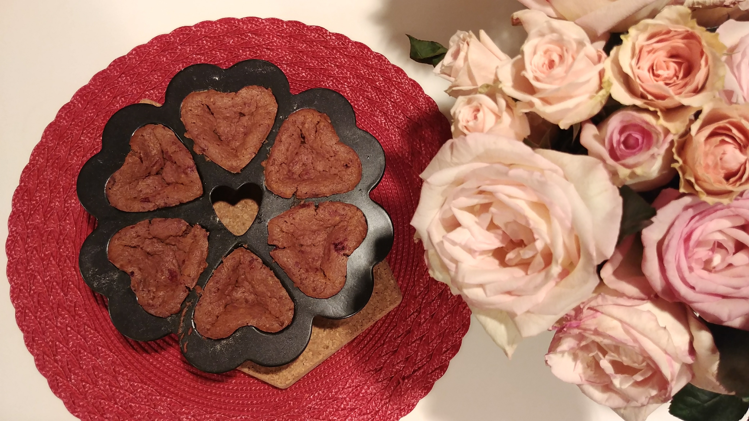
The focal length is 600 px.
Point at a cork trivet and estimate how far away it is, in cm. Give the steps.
Location: (333, 333)
Opposite edges: (267, 383), (396, 285)
Apparent span = sqrt((396 - 267)**2 + (383 - 285)**2) = 162 px
Actual span ~ 13.5 cm
Distance from the camera = focal length * actual span / apparent span = 600 * 13.5 / 162 = 50.0 cm
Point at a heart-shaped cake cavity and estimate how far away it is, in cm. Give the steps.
Location: (160, 261)
Opposite edges: (147, 220), (177, 312)
Apparent span = sqrt((177 - 147)**2 + (312 - 220)**2) = 97 px
Actual span ~ 7.4 cm
Distance from the camera = focal length * actual span / apparent span = 600 * 7.4 / 97 = 45.8 cm
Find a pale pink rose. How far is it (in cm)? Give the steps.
Location: (516, 231)
Opposite edges: (437, 154), (586, 298)
Apparent span = sqrt((586 - 437)**2 + (298 - 154)**2) = 207 px
Actual span ~ 10.3 cm
Distance from the camera = focal length * actual span / apparent span = 600 * 10.3 / 207 = 29.9 cm
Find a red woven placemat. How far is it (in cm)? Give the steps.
Location: (159, 362)
Opposite edges: (13, 295), (414, 205)
Apparent span = sqrt((414 - 13)**2 + (295 - 205)**2) = 411 px
Actual span ~ 35.6 cm
Distance from the camera = focal length * actual span / apparent span = 600 * 35.6 / 411 = 52.0 cm
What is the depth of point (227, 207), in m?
0.522
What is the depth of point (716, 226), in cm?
29.1
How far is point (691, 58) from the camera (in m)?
0.294
